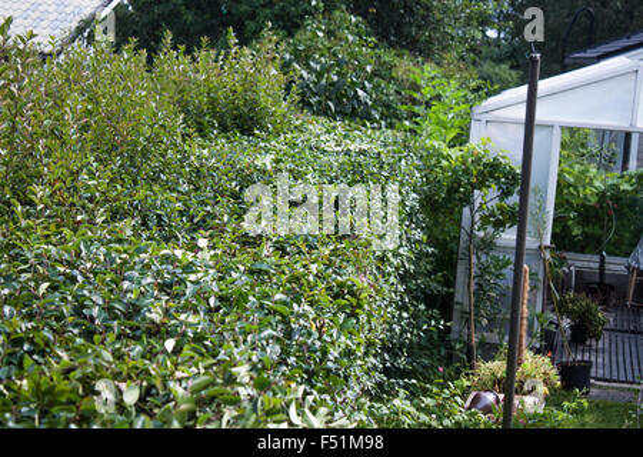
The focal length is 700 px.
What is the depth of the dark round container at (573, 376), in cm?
624.2
